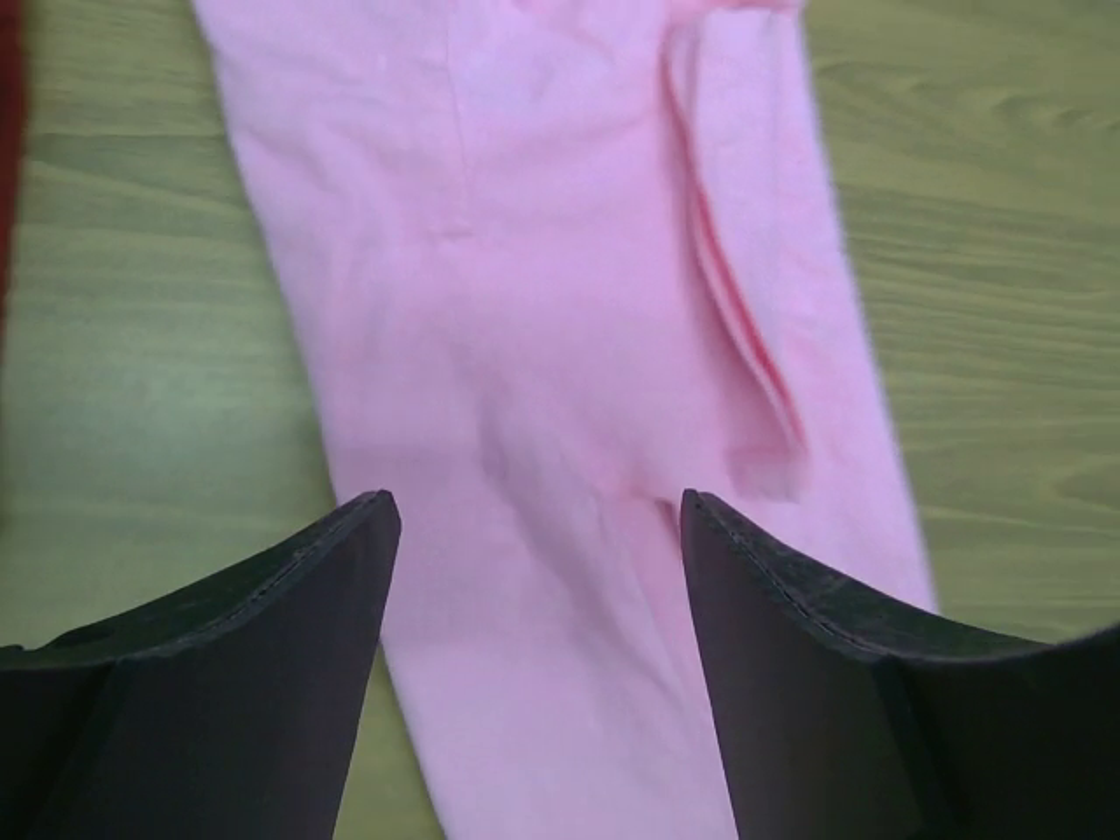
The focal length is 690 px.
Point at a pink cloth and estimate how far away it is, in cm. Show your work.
Pixel: (550, 223)
Edges: (328, 450), (862, 326)
Size in the image = √((862 - 328)² + (450 - 326)²) = 548 px
True size ≈ 22.2 cm
Depth = focal length · true size / size in the image = 690 · 22.2 / 548 = 28.0 cm
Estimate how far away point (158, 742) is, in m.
0.063
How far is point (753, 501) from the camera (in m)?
0.283
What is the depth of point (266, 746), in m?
0.085
